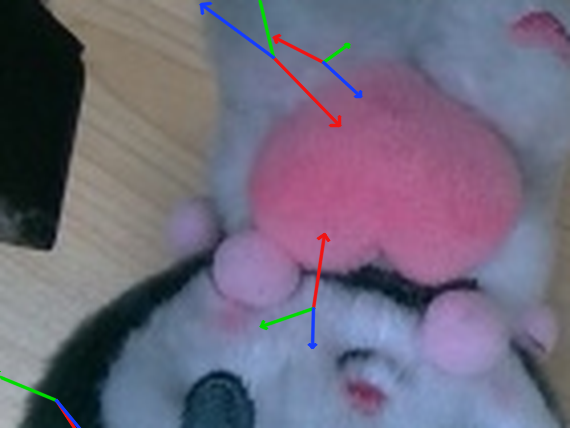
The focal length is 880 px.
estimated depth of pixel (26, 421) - 11 centimetres.
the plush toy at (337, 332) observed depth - 10 centimetres.
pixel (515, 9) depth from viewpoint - 10 centimetres.
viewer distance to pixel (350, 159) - 10 centimetres.
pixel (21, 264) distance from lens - 17 centimetres.
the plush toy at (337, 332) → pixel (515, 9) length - 4 centimetres.
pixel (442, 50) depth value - 10 centimetres.
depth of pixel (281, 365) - 10 centimetres.
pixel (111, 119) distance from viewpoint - 17 centimetres.
